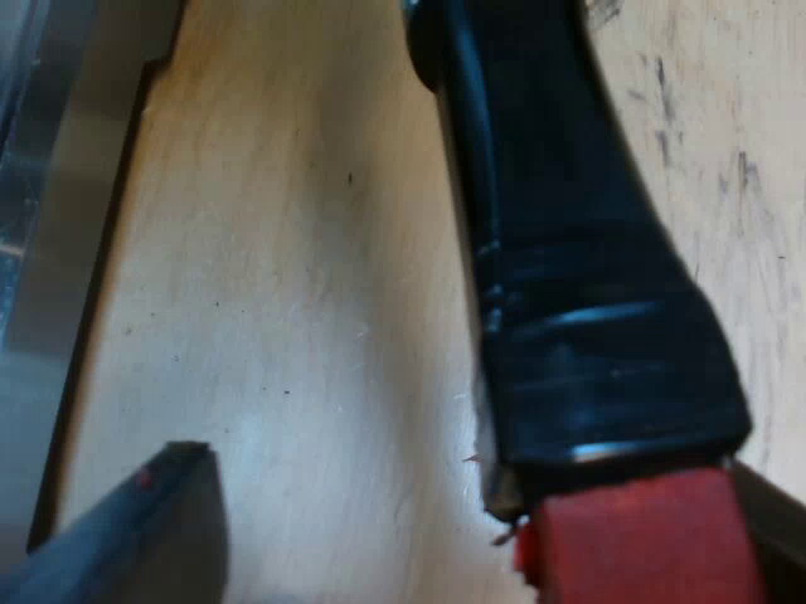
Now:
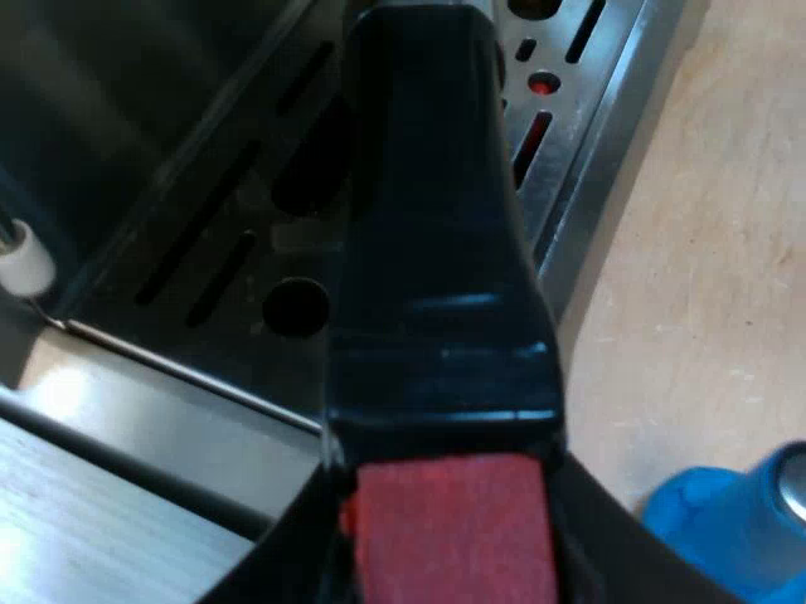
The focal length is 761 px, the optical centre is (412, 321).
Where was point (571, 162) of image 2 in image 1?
out of view
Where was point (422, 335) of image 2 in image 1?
moved
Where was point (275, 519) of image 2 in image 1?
on the gripper
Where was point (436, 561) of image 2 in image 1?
moved
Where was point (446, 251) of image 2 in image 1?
moved
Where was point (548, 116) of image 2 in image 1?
out of view
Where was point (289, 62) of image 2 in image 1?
out of view
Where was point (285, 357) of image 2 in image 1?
out of view
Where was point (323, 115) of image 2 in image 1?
out of view
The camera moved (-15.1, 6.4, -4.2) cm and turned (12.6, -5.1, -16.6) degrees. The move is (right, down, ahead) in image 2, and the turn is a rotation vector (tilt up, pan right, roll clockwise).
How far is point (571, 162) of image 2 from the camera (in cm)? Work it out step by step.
In image 1: out of view, so can't triangulate
Depth by eye ≈ 23.8 cm
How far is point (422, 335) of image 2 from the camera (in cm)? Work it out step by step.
In image 1: it moved, so can't triangulate
Depth by eye ≈ 8.3 cm
